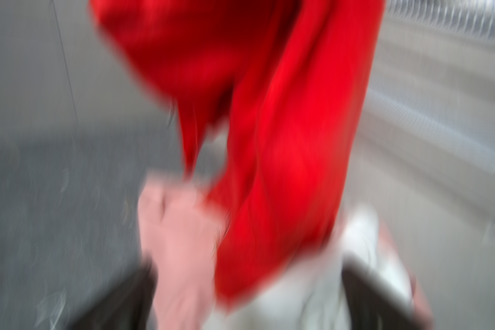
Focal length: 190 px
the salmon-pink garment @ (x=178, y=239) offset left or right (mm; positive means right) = -111
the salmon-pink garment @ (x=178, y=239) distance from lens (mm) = 314
